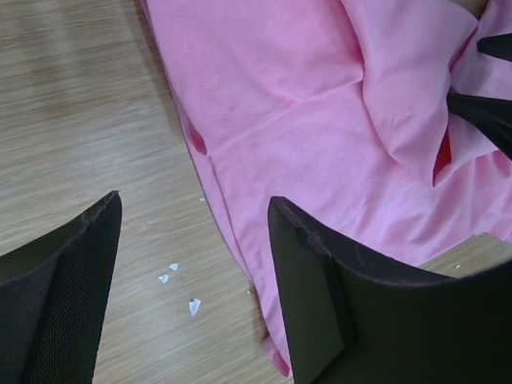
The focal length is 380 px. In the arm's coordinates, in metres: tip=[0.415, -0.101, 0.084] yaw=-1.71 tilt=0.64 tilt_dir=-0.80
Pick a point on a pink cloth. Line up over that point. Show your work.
Pink cloth: at (311, 64)
Going straight down, the gripper lands at: (144, 143)
Gap right in the picture ≈ 0.102 m
Gap up in the picture ≈ 0.038 m
Picture right, in the arm's axes = (cos(yaw), sin(yaw)) = (cos(-1.71), sin(-1.71)) = (-0.139, -0.990)
Picture up, in the arm's axes = (-sin(yaw), cos(yaw)) = (0.990, -0.139)
Move = gap right * picture right + gap up * picture up = 0.102 * (-0.139, -0.990) + 0.038 * (0.990, -0.139) = (0.023, -0.106) m
Goal = tip + move = (0.415, -0.101) + (0.023, -0.106) = (0.438, -0.207) m
Distance to move = sqrt(0.023^2 + (-0.106)^2) = 0.108 m
Lined up before the move (within 0.02 m)? 0.108 >= 0.02, so no
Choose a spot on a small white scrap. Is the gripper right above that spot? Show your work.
Small white scrap: at (195, 302)
Going straight down, the gripper lands at: (144, 143)
Gap right in the picture ≈ 0.032 m
Gap up in the picture ≈ -0.129 m
Picture right, in the arm's axes = (cos(yaw), sin(yaw)) = (cos(-1.71), sin(-1.71)) = (-0.139, -0.990)
Picture up, in the arm's axes = (-sin(yaw), cos(yaw)) = (0.990, -0.139)
Move = gap right * picture right + gap up * picture up = 0.032 * (-0.139, -0.990) + (-0.129) * (0.990, -0.139) = (-0.132, -0.014) m
Goal = tip + move = (0.415, -0.101) + (-0.132, -0.014) = (0.283, -0.115) m
Distance to move = sqrt((-0.132)^2 + (-0.014)^2) = 0.133 m
Lined up (within 0.02 m)? 0.133 >= 0.02, so no
